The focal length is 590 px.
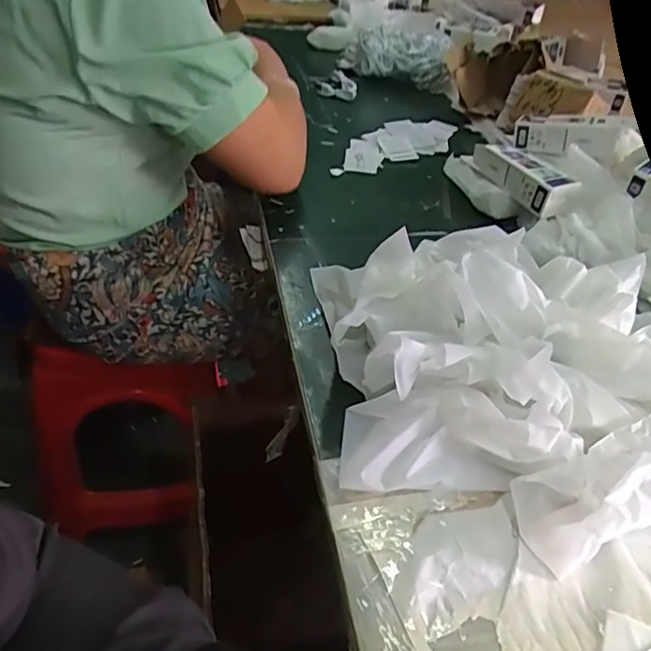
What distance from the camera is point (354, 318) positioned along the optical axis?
46.0 cm

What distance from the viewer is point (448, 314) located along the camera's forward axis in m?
0.494

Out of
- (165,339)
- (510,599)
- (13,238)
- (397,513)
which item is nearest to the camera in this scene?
(510,599)

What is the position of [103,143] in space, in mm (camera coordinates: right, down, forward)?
(-256, -209, 677)

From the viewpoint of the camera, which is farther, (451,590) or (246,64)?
(246,64)

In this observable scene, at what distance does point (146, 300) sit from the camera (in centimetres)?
79.9

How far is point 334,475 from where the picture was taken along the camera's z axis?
43.9cm

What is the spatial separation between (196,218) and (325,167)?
203mm

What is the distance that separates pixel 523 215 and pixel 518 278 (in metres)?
0.298

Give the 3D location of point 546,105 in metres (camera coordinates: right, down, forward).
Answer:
(0.346, -0.344, 0.919)

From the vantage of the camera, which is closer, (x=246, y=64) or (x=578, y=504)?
(x=578, y=504)

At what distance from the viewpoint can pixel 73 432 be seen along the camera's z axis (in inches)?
38.67

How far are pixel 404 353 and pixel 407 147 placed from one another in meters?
0.552

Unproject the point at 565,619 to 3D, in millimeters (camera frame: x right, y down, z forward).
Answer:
(153, 188, 376)

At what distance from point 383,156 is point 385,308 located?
1.452ft

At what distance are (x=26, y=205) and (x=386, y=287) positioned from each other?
445mm

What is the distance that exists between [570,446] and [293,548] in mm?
737

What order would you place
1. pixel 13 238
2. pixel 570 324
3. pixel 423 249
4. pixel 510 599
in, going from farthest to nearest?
pixel 13 238
pixel 423 249
pixel 570 324
pixel 510 599

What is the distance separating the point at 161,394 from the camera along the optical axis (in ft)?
3.147

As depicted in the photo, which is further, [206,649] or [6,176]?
[6,176]

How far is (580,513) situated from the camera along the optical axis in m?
0.420

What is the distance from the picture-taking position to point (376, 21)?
43.16 inches

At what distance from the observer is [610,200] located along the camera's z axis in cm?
68.2
